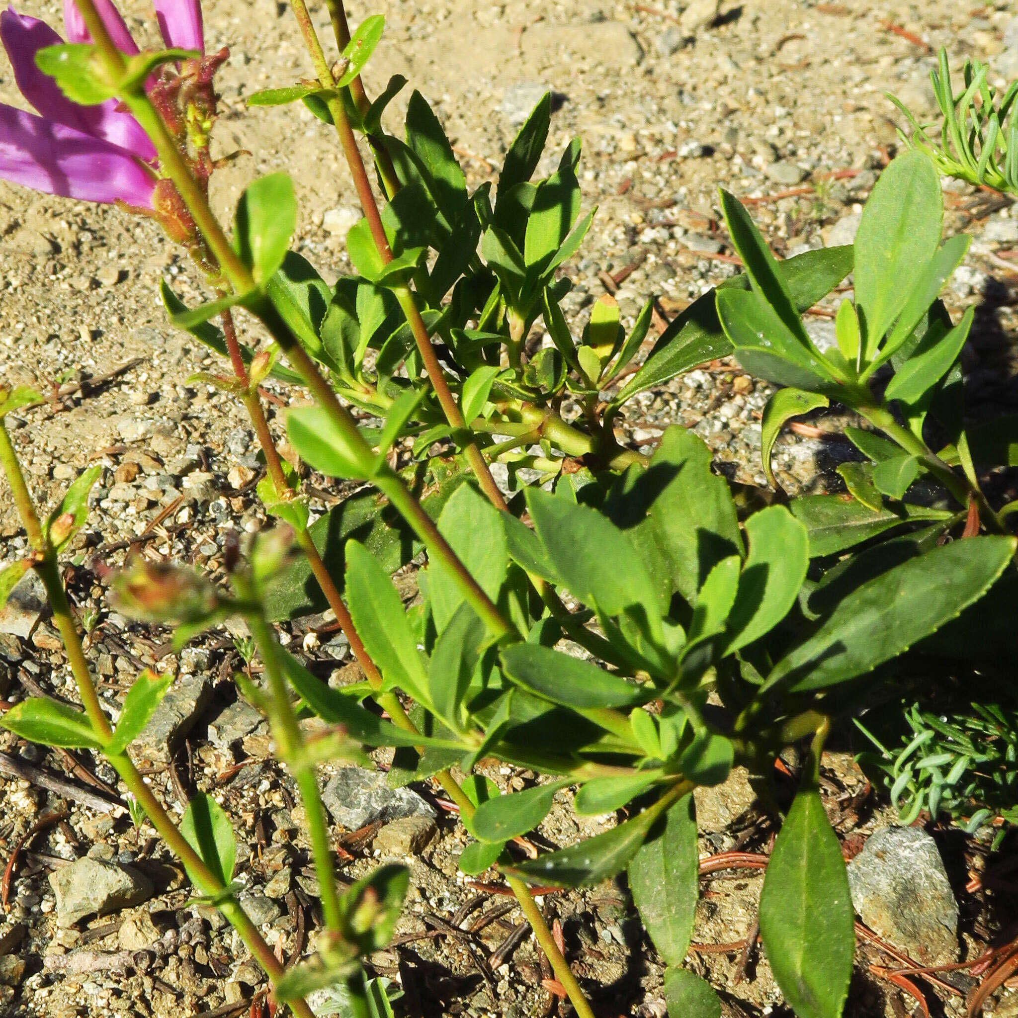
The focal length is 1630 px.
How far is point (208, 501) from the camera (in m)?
0.378
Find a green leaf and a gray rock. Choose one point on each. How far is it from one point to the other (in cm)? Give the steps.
Green leaf: at (708, 328), depth ≈ 30.3 cm
Gray rock: at (906, 894), depth ≈ 29.7 cm
Offset in the image plane ≈ 11.0 cm
Depth offset = 30.3 − 29.7 = 0.6 cm
Straight-line distance = √(offset in the image plane² + depth offset²) = √(11.0² + 0.6²) = 11.0 cm
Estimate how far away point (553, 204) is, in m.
0.289
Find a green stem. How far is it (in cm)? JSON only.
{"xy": [299, 770], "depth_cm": 19.3}
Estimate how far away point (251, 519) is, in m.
0.373
